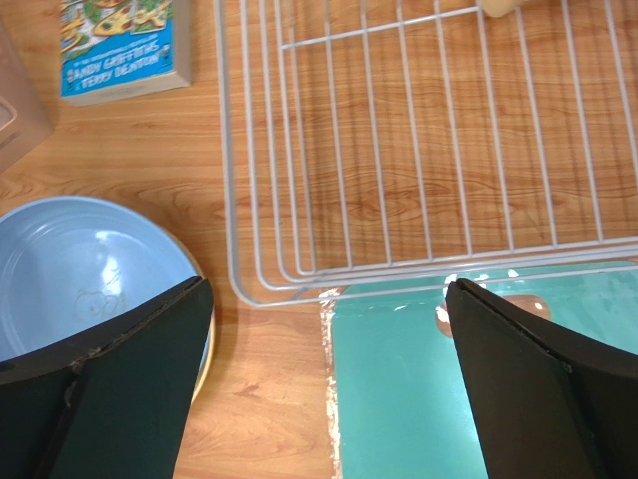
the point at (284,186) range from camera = 37.9 cm
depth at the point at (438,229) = 34.4 cm
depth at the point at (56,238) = 37.1 cm
